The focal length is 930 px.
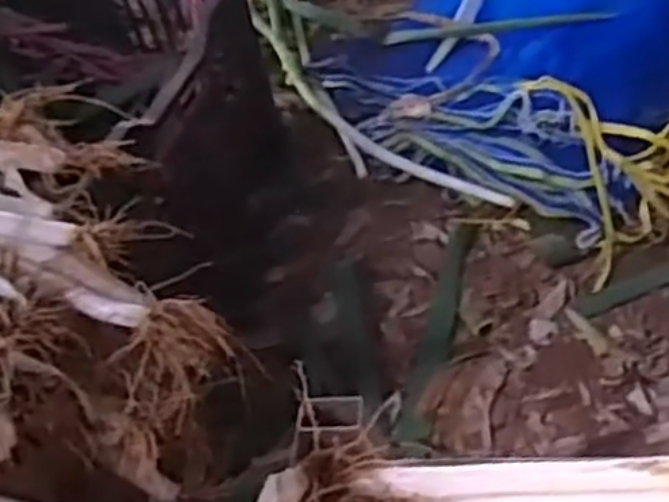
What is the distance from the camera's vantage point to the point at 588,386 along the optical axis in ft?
3.035

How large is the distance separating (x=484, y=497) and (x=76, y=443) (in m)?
0.320

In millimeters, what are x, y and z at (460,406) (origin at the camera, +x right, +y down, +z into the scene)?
(128, 157, 933)

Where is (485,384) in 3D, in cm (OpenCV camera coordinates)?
(15.6, 13.8, 94.4)

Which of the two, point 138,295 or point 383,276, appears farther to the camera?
point 383,276

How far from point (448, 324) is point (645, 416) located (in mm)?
230

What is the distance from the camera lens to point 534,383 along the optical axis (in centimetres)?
93.9

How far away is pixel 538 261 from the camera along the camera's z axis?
3.365 ft

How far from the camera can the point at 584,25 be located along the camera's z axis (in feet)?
3.574

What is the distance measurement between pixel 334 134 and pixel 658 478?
0.703 m

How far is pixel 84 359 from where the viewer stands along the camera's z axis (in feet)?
2.412

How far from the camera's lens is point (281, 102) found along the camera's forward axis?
1.189 meters

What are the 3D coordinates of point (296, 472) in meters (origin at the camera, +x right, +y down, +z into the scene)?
(-0.021, 0.135, 0.581)

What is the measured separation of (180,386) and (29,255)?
154mm

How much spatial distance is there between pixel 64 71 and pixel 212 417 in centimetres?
49.3

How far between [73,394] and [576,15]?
0.733 meters

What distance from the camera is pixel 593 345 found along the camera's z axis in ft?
3.120

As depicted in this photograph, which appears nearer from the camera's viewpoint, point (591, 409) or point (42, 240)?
point (42, 240)

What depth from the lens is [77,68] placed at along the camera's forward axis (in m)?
1.144

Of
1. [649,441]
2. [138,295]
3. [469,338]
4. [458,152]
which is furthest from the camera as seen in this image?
[458,152]

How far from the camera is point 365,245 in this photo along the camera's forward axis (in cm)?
106.5

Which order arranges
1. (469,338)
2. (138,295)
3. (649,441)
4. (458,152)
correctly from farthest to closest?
(458,152) > (469,338) > (649,441) > (138,295)
